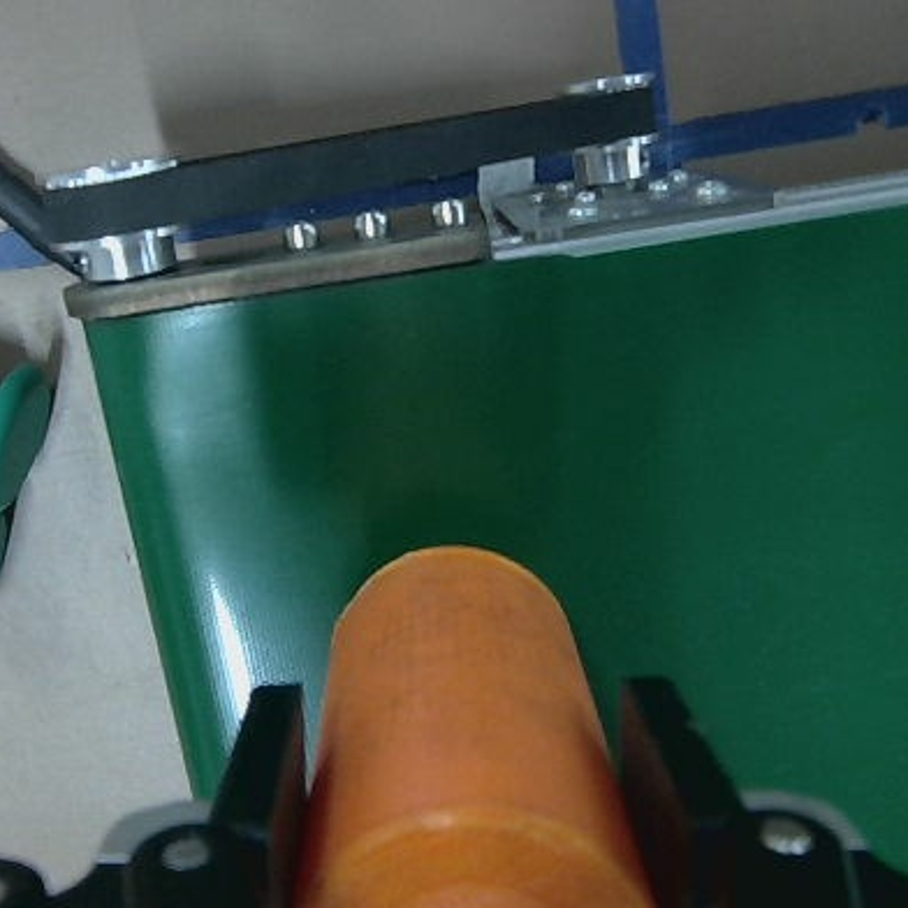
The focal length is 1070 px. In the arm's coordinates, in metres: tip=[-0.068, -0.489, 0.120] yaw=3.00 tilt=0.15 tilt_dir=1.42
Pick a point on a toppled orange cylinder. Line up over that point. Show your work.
Toppled orange cylinder: pixel (466, 791)
Where the gripper would land: (419, 450)
Error right in the image ≈ -0.002 m
Error up in the image ≈ 0.018 m (as if seen from straight overhead; perspective puts the point's pixel below the landing spot)
Image right, in the arm's axes = (cos(yaw), sin(yaw)) = (cos(3.00), sin(3.00)) = (-0.990, 0.141)
Image up, in the arm's axes = (-sin(yaw), cos(yaw)) = (-0.141, -0.990)
Move = error right * image right + error up * image up = -0.002 * (-0.990, 0.141) + 0.018 * (-0.141, -0.990) = (-0.001, -0.018) m
Target = tip + move = (-0.068, -0.489) + (-0.001, -0.018) = (-0.069, -0.507) m
Length of the move = sqrt((-0.001)^2 + (-0.018)^2) = 0.018 m
Lined up before moving (within 0.02 m)? 0.018 < 0.02, so yes
